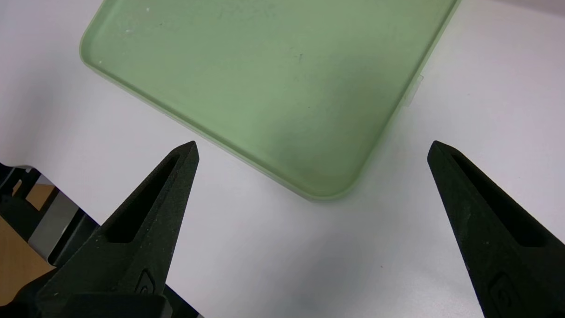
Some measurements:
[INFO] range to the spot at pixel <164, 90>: 33.8 cm
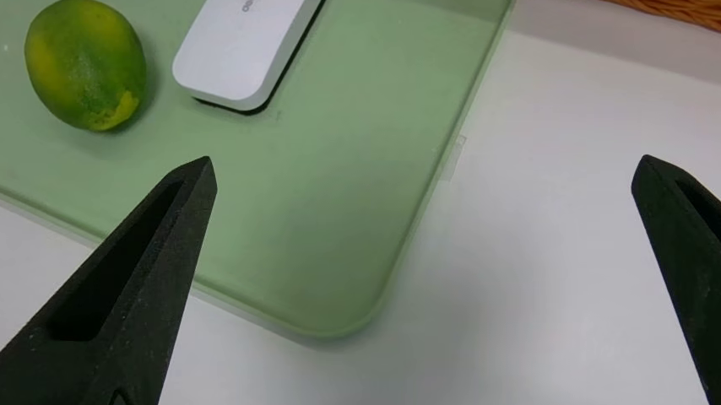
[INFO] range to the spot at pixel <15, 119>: 36.1 cm
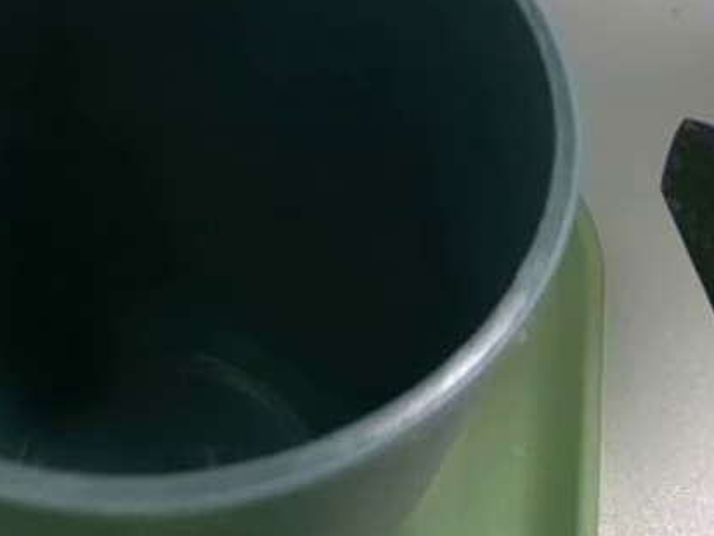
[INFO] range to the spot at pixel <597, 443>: 19.4 cm
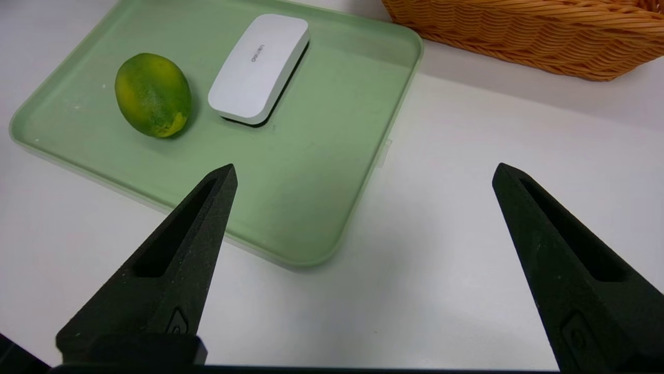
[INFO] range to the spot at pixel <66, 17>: 43.9 cm
